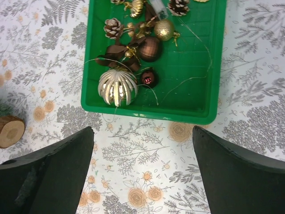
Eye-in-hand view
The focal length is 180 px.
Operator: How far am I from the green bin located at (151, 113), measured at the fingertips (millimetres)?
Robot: 146 mm
